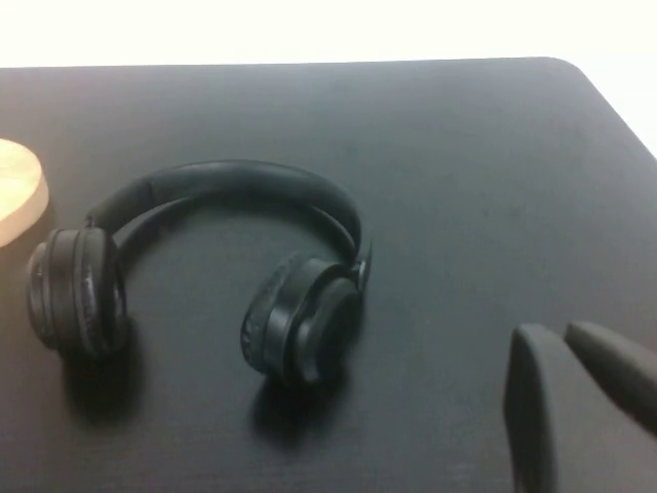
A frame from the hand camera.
Along the camera's viewing axis, pixel (575, 420) is 8.4 centimeters out.
Along the camera's viewing axis, pixel (651, 459) is 7.6 centimeters out.
Along the camera's viewing axis, pixel (604, 375) is 9.5 centimeters out.
Along the camera's viewing axis, pixel (611, 455) is 7.6 centimeters out.
Along the camera's viewing axis, pixel (636, 450) is 7.8 centimeters out.
Along the camera's viewing axis, pixel (530, 338) is 10.8 centimeters out.
